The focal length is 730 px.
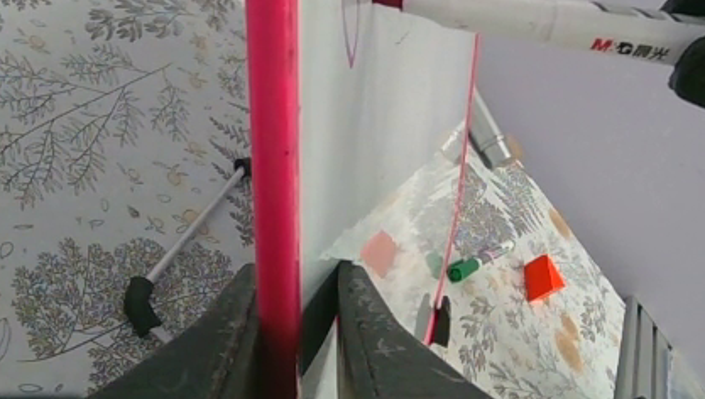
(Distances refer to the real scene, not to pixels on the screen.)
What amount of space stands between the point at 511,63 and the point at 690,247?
29.5 centimetres

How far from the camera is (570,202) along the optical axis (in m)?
0.885

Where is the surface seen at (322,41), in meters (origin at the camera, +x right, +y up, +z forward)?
(-0.005, 0.023, 0.104)

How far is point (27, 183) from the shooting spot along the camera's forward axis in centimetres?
30.3

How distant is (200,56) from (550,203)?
0.512 meters

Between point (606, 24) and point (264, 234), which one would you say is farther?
point (606, 24)

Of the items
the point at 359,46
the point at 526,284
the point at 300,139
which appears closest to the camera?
the point at 300,139

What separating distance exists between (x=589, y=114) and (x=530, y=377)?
0.392 metres

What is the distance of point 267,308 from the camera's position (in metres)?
0.108

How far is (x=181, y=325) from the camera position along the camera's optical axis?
32.5cm

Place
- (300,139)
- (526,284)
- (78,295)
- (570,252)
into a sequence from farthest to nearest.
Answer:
(570,252), (526,284), (78,295), (300,139)

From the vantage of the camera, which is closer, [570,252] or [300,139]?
[300,139]

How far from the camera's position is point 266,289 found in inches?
4.20

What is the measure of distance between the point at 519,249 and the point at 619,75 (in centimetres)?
26.6

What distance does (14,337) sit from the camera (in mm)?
260

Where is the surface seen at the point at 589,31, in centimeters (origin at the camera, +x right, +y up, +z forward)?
(4.6, 3.3, 14.3)

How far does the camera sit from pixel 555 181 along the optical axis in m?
0.884

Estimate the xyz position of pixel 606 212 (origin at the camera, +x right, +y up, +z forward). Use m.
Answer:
(0.297, -0.015, 0.874)

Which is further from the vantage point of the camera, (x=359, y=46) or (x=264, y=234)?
(x=359, y=46)

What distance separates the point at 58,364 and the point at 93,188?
0.301 ft

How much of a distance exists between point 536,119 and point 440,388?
2.690ft

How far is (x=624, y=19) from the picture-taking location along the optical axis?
0.467 ft

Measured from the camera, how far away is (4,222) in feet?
0.931
